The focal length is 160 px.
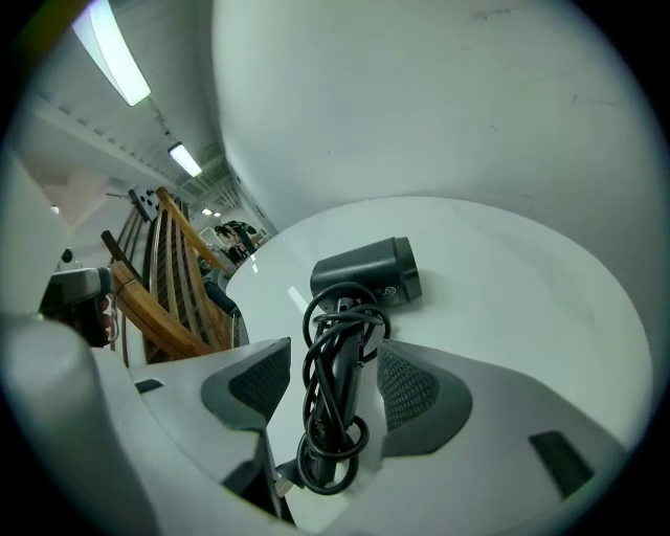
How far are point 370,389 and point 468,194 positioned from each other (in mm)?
409

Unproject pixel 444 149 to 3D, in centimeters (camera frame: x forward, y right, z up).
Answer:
(24.8, 23.2, 24.6)

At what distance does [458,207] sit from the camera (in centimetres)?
26.7

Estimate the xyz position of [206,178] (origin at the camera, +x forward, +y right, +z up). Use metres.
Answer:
(2.721, -2.883, 1.967)

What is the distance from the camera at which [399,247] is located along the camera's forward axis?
0.517 ft

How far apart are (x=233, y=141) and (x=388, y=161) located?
2.011m

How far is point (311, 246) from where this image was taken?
0.480 m

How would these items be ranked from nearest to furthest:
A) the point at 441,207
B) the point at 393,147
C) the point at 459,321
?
the point at 459,321
the point at 441,207
the point at 393,147

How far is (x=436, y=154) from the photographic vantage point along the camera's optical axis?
271 millimetres

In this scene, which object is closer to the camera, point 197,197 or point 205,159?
point 205,159

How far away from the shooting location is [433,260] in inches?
8.23

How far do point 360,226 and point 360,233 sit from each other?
0.045 meters

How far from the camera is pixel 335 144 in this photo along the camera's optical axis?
48.0cm

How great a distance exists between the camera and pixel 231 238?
3361mm

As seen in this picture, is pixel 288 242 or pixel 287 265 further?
pixel 288 242

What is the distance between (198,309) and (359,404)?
203.2 centimetres

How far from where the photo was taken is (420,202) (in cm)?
35.9

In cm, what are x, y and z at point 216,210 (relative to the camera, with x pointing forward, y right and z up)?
(358.5, -321.5, 148.5)

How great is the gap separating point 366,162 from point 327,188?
31.5 centimetres

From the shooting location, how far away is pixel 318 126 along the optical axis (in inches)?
18.08

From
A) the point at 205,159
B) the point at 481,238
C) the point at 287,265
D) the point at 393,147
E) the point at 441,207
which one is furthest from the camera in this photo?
the point at 205,159

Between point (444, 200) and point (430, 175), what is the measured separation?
0.229 ft

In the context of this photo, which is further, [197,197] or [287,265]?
[197,197]
